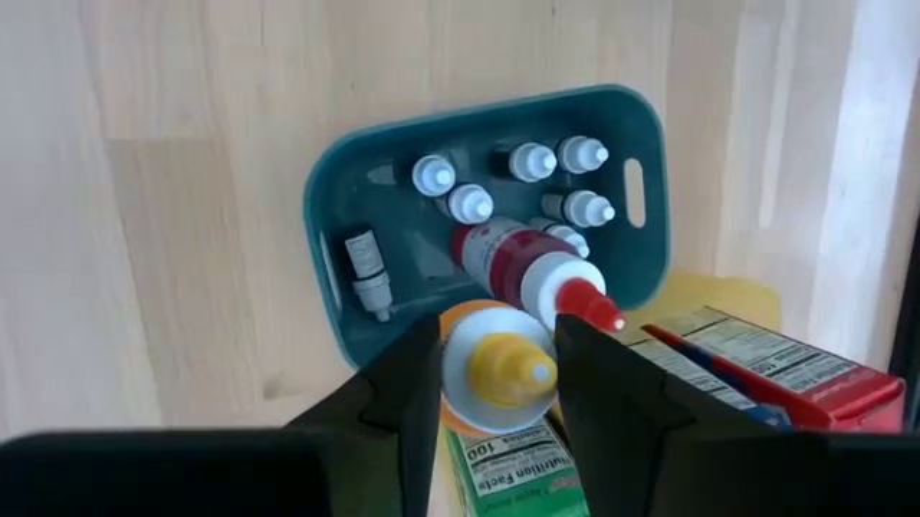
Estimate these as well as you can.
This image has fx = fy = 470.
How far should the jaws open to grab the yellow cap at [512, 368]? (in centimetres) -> 1.8 cm
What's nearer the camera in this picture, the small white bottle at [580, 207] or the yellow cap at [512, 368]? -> the yellow cap
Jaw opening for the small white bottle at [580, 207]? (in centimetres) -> 1.7 cm
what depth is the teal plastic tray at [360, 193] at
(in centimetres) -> 22.6 cm
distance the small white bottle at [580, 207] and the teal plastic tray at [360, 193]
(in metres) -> 0.106 m
